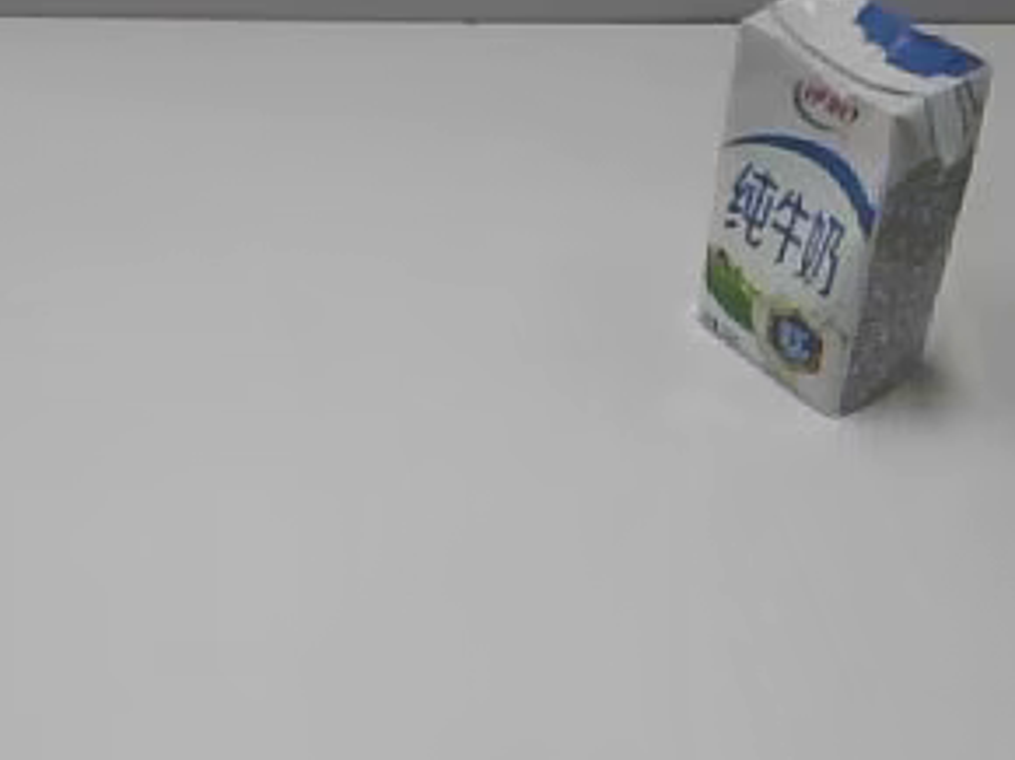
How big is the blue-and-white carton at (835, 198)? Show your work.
Physical size ≈ 11.3 cm
Edges: (796, 395), (875, 0)
Size in the image = √((875 − 796)² + (395 − 0)²) = 403 px
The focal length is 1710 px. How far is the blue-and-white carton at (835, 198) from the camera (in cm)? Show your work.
Distance = focal length × physical size / size in the image = 1710 × 11.3 / 403 = 47.9 cm
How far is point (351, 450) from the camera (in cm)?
51.1
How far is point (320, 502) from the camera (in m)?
0.496
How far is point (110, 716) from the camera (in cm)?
44.4
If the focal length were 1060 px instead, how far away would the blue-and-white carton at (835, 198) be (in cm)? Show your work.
Distance = focal length × physical size / size in the image = 1060 × 11.3 / 403 = 29.7 cm
